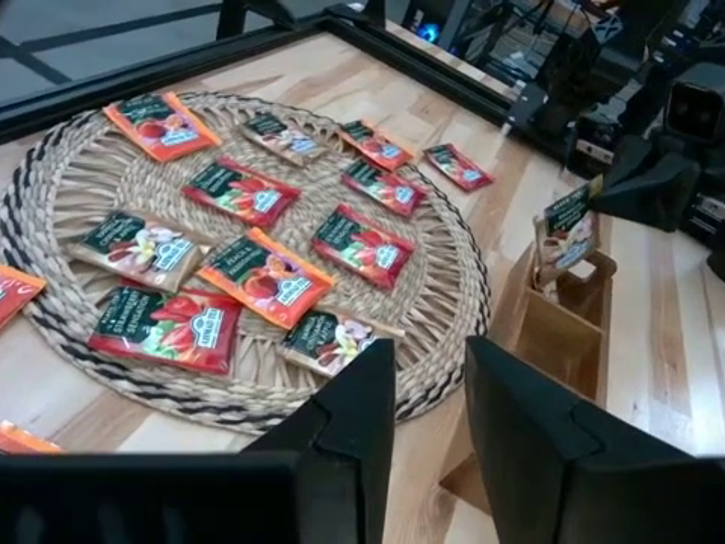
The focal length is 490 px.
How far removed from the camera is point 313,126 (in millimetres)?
520

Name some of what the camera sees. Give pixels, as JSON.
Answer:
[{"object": "tray", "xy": [574, 310]}]

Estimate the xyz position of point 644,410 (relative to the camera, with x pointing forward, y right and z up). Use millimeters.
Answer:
(394, 236, -116)

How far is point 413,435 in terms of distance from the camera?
1.011 feet

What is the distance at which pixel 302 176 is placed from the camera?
45.3 centimetres

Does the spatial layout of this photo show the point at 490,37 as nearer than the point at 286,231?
No

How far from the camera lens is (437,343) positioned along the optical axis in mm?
365

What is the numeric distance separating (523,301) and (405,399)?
0.12 meters

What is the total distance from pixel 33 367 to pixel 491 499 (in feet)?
0.86

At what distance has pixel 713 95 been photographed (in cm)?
34.2

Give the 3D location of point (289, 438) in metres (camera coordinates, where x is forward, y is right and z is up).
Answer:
(0.064, -0.009, -0.022)

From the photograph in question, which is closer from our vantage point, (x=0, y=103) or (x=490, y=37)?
(x=0, y=103)

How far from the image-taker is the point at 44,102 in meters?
0.39

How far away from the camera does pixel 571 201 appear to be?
0.36m

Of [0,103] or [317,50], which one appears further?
[317,50]

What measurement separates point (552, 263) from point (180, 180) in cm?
29.9

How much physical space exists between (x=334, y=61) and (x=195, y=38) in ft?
7.23

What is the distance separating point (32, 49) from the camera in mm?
1982
